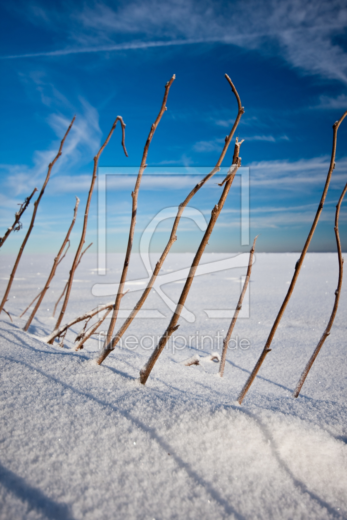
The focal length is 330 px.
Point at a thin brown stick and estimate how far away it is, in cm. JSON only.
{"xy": [173, 234], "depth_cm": 46.7}
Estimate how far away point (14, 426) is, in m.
0.376
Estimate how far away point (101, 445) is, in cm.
36.2
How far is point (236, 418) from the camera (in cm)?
41.5
